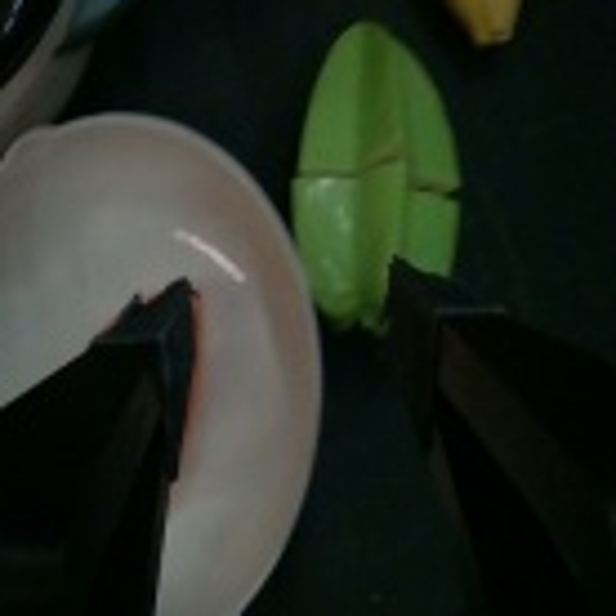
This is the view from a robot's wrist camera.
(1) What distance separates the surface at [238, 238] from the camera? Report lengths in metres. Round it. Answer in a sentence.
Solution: The surface at [238, 238] appears at a camera distance of 0.19 m.
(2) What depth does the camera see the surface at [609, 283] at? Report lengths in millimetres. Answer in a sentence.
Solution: The estimated depth of the surface at [609, 283] from the camera is 216 mm.
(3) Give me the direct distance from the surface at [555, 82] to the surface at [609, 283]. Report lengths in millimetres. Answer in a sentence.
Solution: The surface at [555, 82] and the surface at [609, 283] are 48 mm apart.
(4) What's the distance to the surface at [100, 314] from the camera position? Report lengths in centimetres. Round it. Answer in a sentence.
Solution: The distance from the camera to the surface at [100, 314] is 20 cm.
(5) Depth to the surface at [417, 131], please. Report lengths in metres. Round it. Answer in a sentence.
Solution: In camera coordinates, the surface at [417, 131] has a depth of 0.18 m.
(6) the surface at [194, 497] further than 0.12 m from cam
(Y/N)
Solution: Y.
